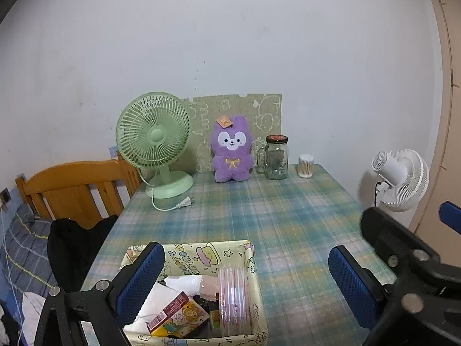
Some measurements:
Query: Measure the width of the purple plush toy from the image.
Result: 12.7 cm
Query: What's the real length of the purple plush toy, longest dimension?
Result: 18.1 cm
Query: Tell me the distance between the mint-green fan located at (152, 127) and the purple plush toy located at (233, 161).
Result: 27.9 cm
